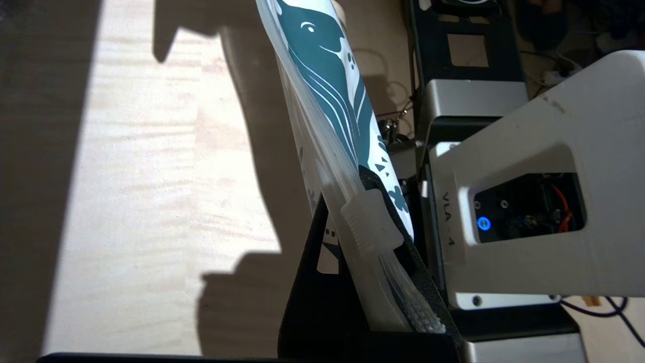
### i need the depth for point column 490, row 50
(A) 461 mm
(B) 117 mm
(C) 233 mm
A

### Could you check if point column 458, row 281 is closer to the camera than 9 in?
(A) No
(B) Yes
A

